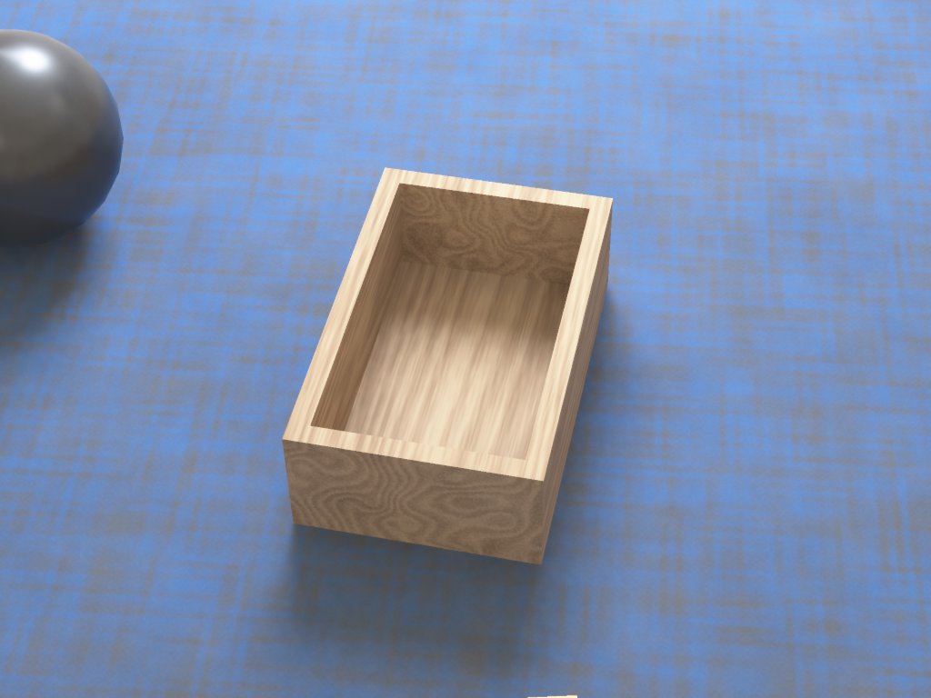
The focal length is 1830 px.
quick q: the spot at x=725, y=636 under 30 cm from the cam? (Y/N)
N

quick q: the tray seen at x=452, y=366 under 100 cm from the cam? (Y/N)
Y

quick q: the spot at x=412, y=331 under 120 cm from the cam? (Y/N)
Y

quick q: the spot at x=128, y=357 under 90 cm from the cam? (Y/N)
Y

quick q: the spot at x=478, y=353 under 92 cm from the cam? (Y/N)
Y

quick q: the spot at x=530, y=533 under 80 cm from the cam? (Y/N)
Y

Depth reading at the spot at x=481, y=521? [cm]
approx. 48.4 cm

